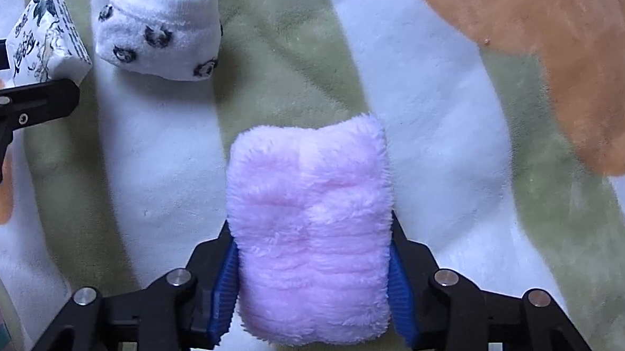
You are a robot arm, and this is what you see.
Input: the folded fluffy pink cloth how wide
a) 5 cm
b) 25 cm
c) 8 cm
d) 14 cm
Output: a)
